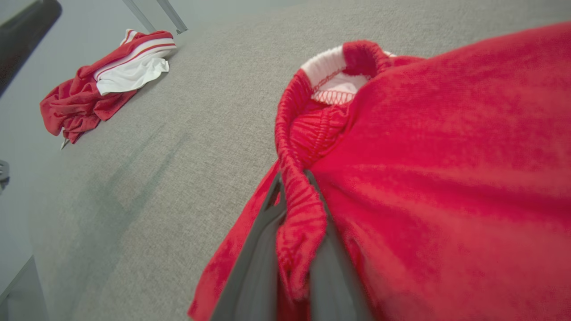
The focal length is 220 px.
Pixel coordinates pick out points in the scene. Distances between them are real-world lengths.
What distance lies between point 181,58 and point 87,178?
0.696 ft

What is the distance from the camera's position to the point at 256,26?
0.989 feet

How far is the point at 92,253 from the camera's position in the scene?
0.181m

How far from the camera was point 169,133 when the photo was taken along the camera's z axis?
218 millimetres

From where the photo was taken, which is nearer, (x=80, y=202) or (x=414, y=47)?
(x=414, y=47)

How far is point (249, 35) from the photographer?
28.6 cm

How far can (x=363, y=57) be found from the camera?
0.112m

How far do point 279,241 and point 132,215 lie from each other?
16.7 cm

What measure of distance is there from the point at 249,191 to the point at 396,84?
99 mm

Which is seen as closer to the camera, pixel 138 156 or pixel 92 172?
pixel 138 156

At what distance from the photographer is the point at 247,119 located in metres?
0.179

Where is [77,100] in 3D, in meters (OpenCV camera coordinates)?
(-0.300, -0.088, 0.309)

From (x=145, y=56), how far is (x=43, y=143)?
0.663 meters

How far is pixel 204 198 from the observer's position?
0.153m

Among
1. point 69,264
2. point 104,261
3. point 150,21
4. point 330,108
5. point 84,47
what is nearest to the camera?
point 330,108

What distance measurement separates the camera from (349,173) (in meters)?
0.098

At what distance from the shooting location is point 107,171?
236 mm

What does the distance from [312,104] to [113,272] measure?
7.28 inches

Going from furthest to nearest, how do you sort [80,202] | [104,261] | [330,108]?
[80,202]
[104,261]
[330,108]

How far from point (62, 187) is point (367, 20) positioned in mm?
409

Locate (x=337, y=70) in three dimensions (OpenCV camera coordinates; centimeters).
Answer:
(2.8, -4.8, 11.7)

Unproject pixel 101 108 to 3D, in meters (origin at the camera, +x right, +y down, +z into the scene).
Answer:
(-0.273, -0.079, 0.321)

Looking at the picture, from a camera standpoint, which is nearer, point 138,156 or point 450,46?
point 450,46
